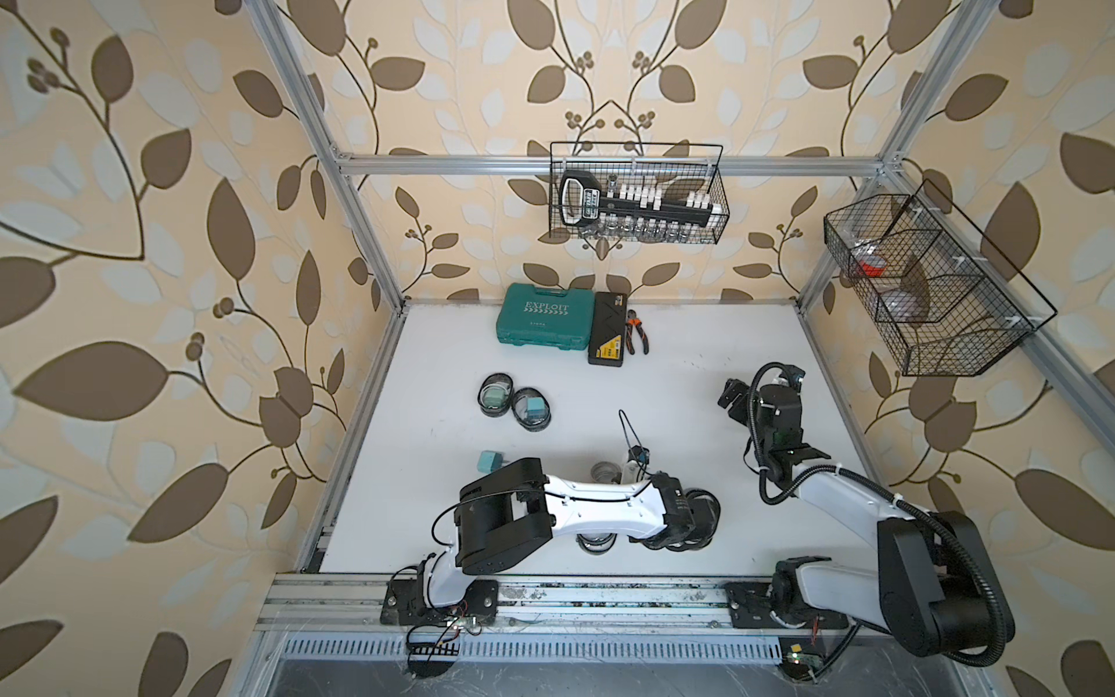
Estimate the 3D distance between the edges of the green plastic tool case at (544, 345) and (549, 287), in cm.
19.6
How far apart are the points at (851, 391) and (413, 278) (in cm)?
120.5
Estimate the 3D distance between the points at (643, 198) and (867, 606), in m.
0.714
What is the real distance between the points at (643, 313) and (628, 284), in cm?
9.6
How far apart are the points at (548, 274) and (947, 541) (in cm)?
96.7
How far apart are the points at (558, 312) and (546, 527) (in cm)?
74.5
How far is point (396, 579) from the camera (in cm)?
75.7
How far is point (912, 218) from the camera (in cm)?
82.6
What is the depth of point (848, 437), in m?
0.966
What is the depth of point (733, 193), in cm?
100.2
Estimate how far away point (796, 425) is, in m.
0.684
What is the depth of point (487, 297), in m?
1.236
